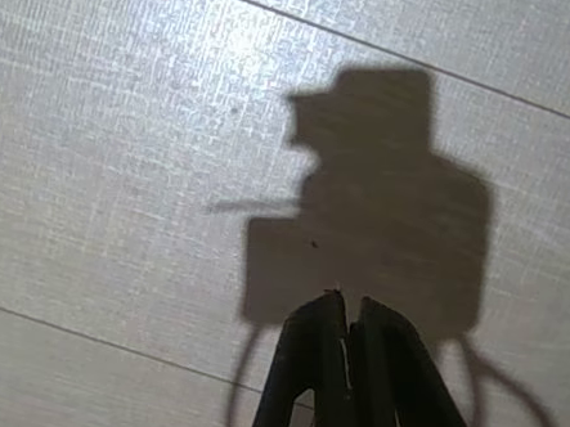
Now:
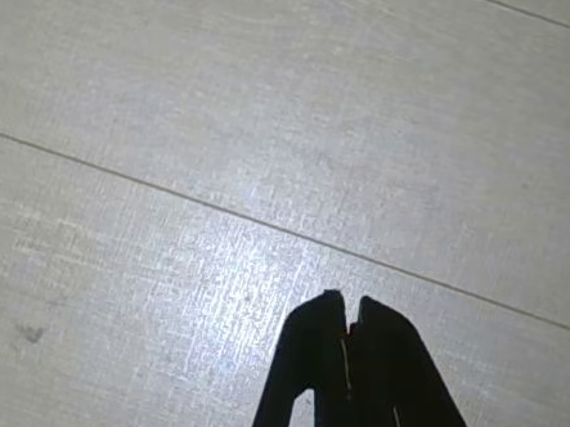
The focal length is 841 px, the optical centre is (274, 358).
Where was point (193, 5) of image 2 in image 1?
out of view
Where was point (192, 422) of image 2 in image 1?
[169, 270]
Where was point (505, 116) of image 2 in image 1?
out of view
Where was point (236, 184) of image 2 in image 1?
out of view
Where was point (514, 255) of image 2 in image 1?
out of view
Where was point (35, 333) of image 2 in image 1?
out of view
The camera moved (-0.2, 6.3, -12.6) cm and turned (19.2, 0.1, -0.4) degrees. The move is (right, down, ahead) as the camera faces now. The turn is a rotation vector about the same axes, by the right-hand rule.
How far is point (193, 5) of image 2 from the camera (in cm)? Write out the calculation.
Match in image 1: out of view, so can't triangulate
Estimated depth ≈ 58.4 cm
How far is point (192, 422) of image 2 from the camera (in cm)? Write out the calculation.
Match in image 1: (169, 270)
Lens distortion: small
Without the rotation = (169, 270) rotated by (-19.2, -0.1, 0.4) degrees = (165, 555)
Shift in y = 555 - 422 = 133 px
Pixels from centre = 555 - 358 = 197 px
Depth = (focal length · move down - pixels from centre · move ahead) / shift = (841 · 6.3 - 197 · (-12.6)) / 133 = (5298.3 - (-2482.2)) / 133 = 7780.5 / 133 = 58.5 cm
